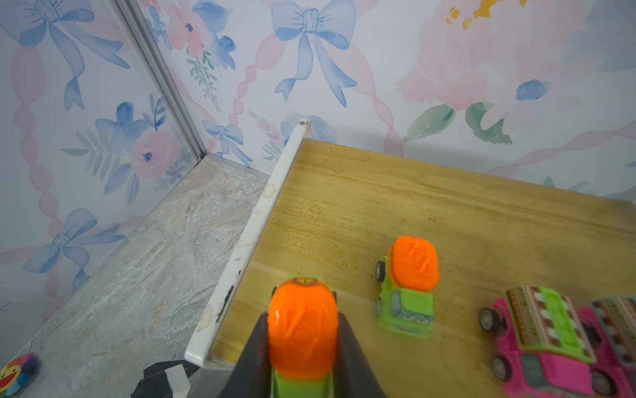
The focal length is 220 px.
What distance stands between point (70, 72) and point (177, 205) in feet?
1.08

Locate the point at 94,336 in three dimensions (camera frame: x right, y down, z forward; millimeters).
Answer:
(-415, 260, 448)

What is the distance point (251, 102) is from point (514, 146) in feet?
1.66

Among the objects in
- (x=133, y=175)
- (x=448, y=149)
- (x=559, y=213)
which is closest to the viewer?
(x=559, y=213)

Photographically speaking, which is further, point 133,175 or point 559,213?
point 133,175

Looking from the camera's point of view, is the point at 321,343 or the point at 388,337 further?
the point at 388,337

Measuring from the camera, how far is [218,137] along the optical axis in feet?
2.25

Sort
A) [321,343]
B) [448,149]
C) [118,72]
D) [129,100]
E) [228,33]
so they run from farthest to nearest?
[129,100] → [118,72] → [228,33] → [448,149] → [321,343]

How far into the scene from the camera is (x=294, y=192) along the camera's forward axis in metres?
0.21

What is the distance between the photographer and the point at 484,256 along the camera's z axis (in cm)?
16.6

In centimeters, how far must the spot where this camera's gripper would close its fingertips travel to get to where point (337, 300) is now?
6.6

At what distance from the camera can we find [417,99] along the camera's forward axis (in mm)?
367

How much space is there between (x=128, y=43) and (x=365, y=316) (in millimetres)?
681

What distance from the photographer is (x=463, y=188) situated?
20.1 cm

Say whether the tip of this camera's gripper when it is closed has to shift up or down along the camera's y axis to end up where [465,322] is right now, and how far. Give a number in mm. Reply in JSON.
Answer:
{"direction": "down", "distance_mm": 24}

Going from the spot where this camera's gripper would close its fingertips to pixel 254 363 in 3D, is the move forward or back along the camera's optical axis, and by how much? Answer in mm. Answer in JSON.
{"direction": "back", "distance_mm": 27}

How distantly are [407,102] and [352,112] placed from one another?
0.324ft

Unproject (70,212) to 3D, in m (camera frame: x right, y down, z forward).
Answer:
(-0.509, 0.027, 0.492)

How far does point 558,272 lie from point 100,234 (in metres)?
0.80

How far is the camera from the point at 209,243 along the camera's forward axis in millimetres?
554

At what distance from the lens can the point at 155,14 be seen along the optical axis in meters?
0.47

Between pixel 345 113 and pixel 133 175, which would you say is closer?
pixel 345 113

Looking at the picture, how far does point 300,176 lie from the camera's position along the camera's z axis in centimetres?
21.6

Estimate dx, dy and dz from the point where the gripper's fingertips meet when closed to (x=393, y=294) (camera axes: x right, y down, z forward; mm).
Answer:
(56, 3, 38)

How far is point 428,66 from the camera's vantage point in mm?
328

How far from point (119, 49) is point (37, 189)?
0.32 metres

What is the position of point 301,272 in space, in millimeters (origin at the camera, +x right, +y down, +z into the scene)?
(0, 51, 165)
